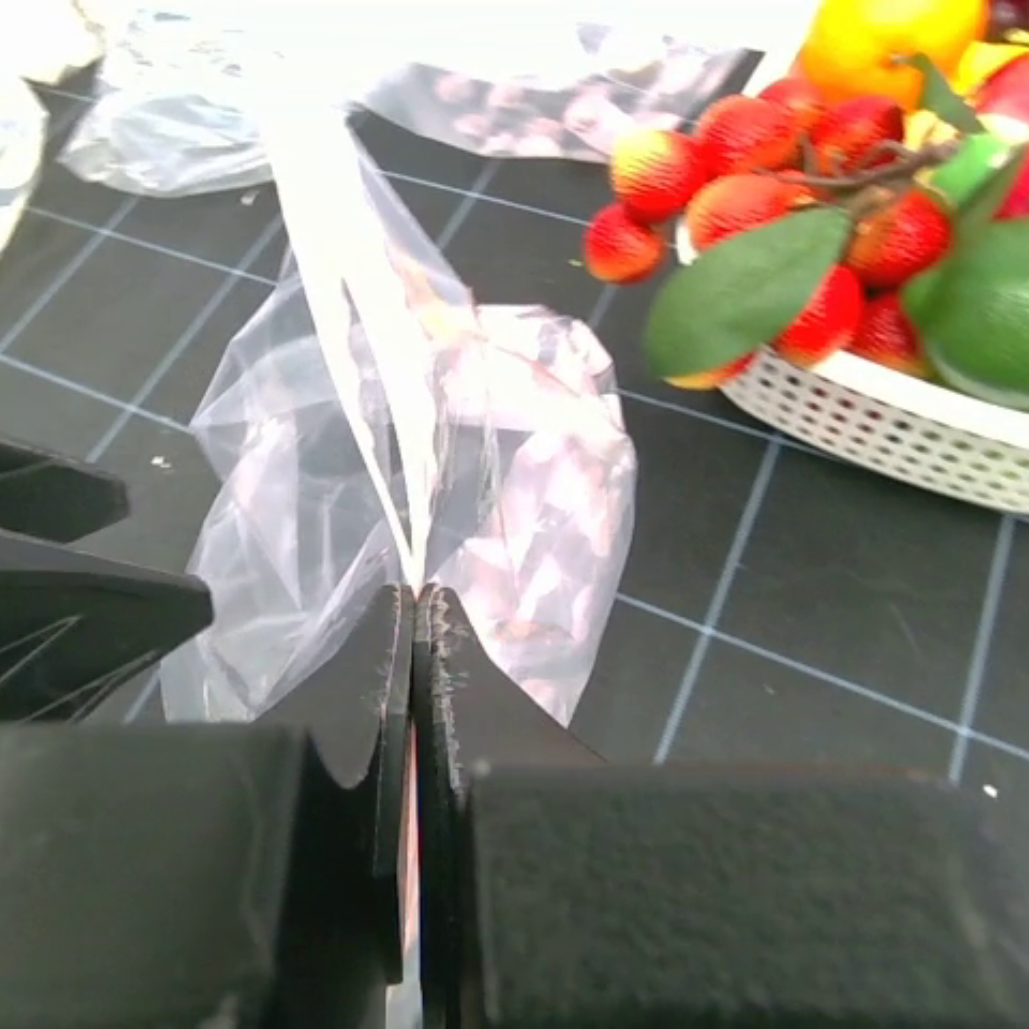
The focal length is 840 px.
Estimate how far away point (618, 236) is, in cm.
36.9
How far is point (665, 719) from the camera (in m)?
0.344
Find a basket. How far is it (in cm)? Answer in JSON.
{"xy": [901, 427], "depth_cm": 33.8}
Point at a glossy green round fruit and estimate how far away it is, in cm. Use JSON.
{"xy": [1010, 316], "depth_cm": 27.2}
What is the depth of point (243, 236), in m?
0.512
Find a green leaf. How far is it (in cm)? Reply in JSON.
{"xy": [749, 288], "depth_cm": 29.4}
